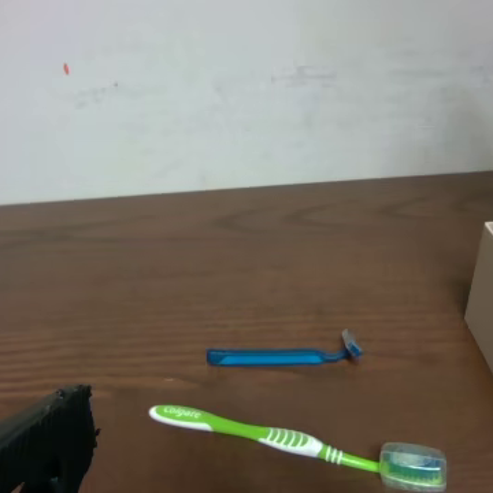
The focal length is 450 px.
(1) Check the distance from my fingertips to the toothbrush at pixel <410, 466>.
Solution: The toothbrush at pixel <410, 466> lies roughly 18.7 cm from the fingertips.
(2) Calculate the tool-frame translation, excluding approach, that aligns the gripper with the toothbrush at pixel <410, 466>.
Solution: The alignment correction needed for the toothbrush at pixel <410, 466> in gripper coordinates is 6.4 cm to the right and 14.6 cm down.
